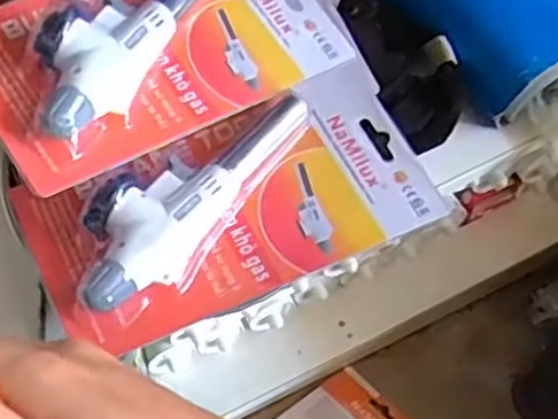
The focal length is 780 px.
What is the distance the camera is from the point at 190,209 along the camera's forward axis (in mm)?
413

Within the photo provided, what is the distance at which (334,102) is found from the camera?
0.485 metres

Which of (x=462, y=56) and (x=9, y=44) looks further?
(x=462, y=56)

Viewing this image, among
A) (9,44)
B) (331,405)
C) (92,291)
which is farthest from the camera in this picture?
(331,405)

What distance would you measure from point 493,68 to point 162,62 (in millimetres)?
211

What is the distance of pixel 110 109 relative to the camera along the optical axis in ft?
1.350

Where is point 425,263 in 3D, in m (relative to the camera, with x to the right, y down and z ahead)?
(0.148, 0.056, 0.818)

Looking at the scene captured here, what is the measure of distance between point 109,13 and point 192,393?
1.338 feet

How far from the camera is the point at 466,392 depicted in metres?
0.823

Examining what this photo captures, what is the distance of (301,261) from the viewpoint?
430mm

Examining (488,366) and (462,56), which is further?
(488,366)

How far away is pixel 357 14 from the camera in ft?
1.786

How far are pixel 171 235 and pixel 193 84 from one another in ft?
0.325

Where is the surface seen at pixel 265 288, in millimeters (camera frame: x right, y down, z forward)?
(-7, 43, 424)

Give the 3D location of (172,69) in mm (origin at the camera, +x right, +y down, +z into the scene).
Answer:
(-62, -81, 455)

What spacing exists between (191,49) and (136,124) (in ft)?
0.221

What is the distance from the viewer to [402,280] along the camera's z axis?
0.811 metres

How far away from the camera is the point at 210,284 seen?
1.376 ft

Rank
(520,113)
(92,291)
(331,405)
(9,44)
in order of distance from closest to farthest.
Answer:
(92,291) < (9,44) < (520,113) < (331,405)

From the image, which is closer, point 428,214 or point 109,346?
point 109,346

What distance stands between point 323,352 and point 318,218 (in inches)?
13.89

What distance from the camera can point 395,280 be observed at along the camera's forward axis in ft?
2.650

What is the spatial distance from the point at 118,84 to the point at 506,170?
0.483 metres
